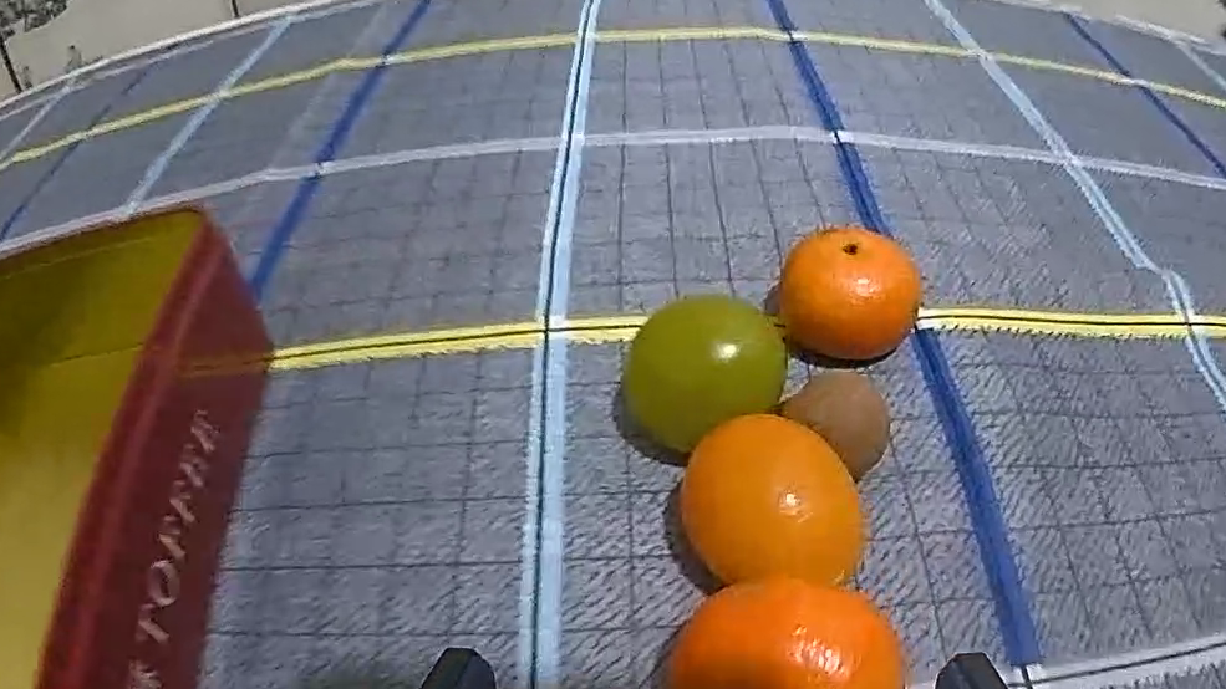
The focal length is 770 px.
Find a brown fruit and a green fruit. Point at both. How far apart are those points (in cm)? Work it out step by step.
Brown fruit: at (843, 406), depth ≈ 16.5 cm
Green fruit: at (705, 361), depth ≈ 16.1 cm
Gap across the image ≈ 3.2 cm
Depth gap = 16.5 - 16.1 = 0.4 cm
Distance = sqrt(gap across the image^2 + depth gap^2) = sqrt(3.2^2 + 0.4^2) = 3.2 cm
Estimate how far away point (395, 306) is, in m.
0.213
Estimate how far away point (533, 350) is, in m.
0.203
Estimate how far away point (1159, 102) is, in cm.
34.2
